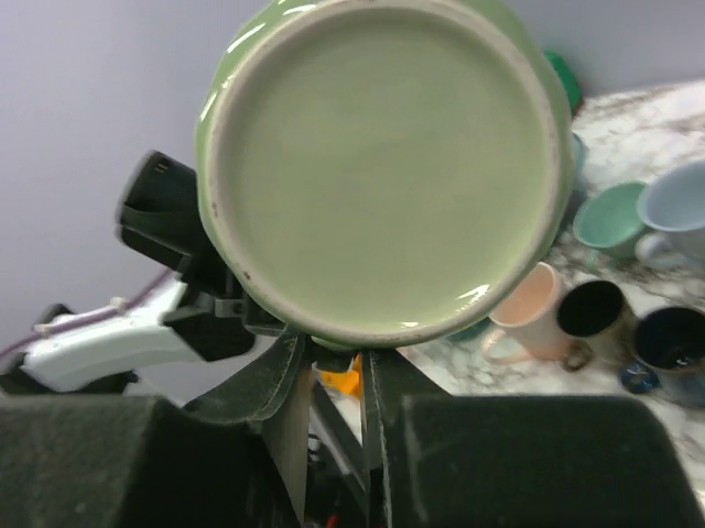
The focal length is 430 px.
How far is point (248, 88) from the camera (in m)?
0.101
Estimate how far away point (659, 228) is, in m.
0.402
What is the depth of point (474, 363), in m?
0.595
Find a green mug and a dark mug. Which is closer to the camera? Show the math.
Green mug: pixel (608, 226), depth ≈ 53.3 cm
Dark mug: pixel (596, 314), depth ≈ 45.2 cm
Comparison: 45.2 < 53.3
Closer to the camera: dark mug
